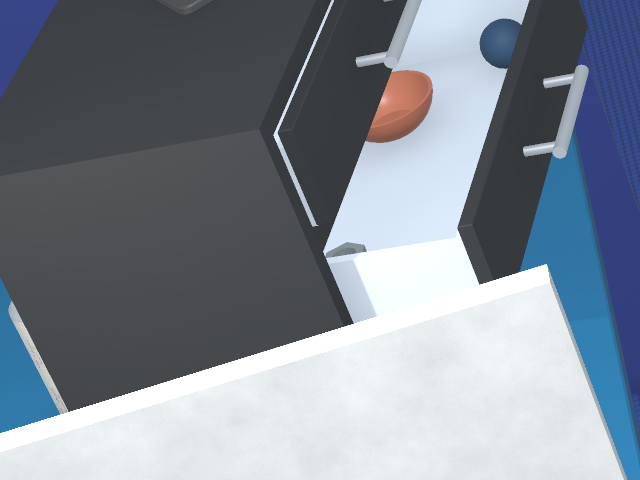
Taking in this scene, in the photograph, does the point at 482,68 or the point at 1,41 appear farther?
the point at 1,41

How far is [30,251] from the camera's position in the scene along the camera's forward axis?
77.08 inches

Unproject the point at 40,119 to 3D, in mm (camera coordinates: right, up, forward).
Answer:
(-213, 92, 1975)

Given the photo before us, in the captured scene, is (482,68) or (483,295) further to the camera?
(482,68)

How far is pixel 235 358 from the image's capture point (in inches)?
77.75

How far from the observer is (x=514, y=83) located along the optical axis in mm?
2026

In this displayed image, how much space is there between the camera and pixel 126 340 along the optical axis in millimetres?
1990

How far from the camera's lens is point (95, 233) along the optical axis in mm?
1932

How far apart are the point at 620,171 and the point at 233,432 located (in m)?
1.391

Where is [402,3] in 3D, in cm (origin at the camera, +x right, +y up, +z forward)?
(6.7, 19.3, 212.0)

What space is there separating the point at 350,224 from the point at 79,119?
0.877 feet

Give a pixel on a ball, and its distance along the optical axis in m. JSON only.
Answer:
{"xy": [499, 42], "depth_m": 2.195}

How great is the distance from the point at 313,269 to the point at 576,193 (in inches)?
16.92

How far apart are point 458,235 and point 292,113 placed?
152mm

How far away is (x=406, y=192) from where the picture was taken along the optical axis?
211.4 centimetres

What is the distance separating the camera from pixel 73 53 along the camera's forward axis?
6.726 feet

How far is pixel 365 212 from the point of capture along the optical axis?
2.111 m

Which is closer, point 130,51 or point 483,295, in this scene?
point 483,295
